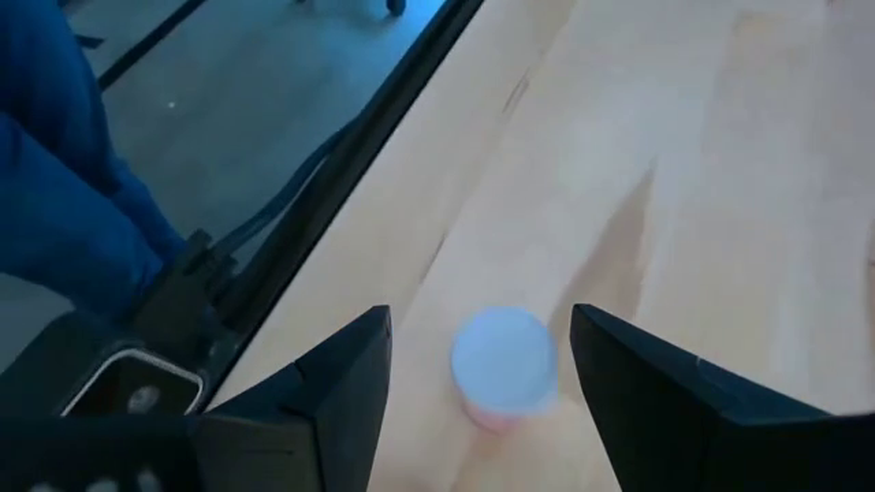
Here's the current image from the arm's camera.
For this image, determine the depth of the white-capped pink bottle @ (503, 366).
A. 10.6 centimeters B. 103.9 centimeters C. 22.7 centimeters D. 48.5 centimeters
A
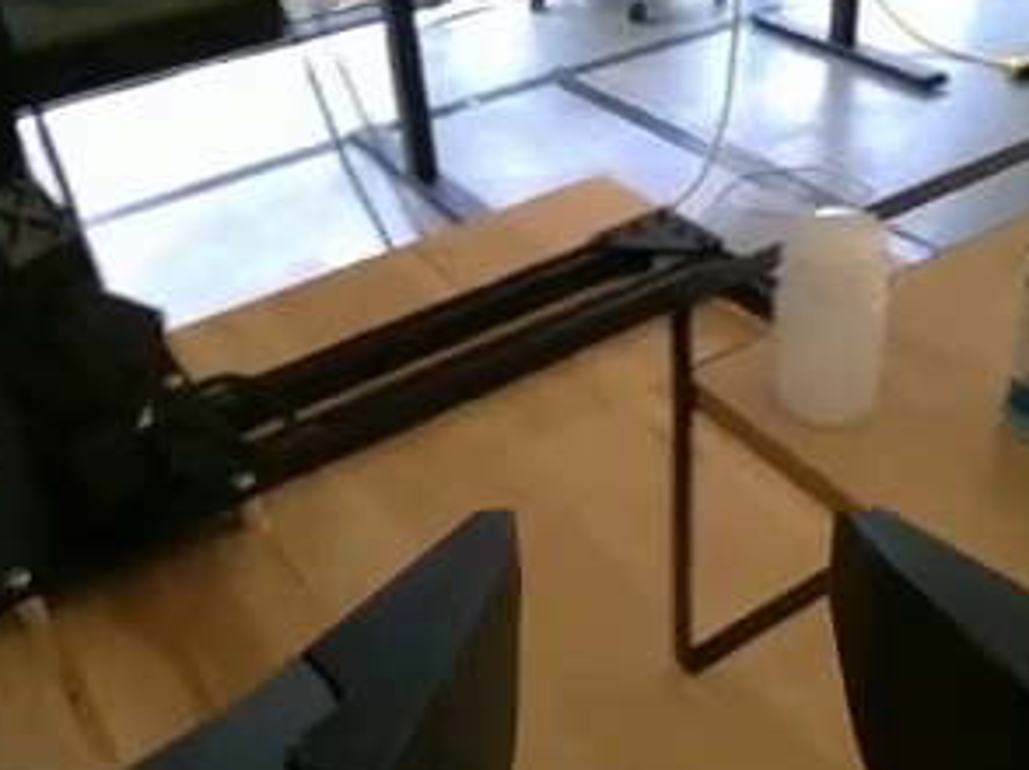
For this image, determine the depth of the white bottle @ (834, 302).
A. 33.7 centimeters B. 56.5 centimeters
A
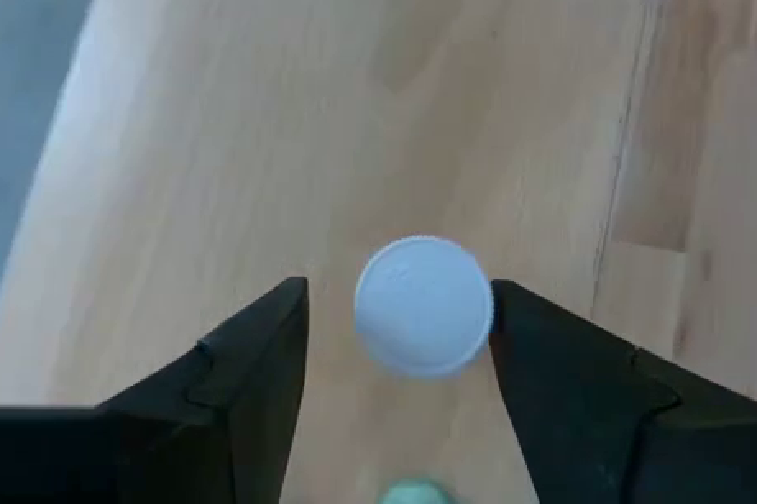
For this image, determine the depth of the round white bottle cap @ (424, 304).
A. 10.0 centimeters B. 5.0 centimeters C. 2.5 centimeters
A
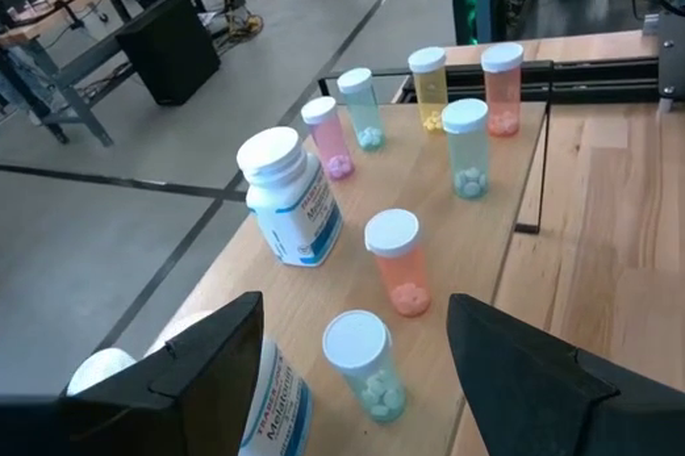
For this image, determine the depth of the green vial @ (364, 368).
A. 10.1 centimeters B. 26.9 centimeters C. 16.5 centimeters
C
